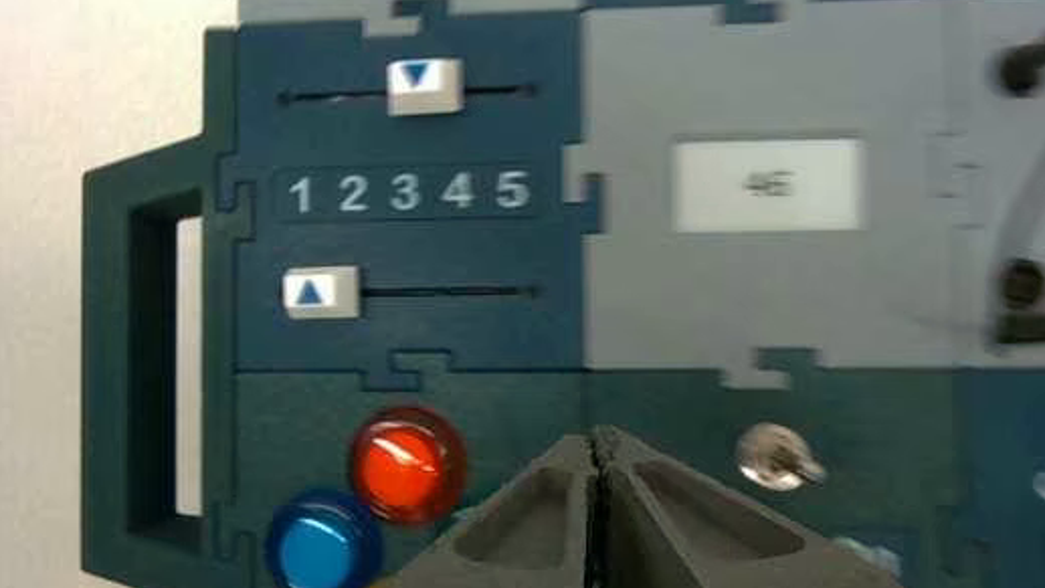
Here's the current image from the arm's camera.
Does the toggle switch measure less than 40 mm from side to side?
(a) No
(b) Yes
b
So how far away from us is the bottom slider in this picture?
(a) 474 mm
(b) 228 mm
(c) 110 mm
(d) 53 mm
b
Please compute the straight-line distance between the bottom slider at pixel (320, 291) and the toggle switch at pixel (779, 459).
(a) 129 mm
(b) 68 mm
a
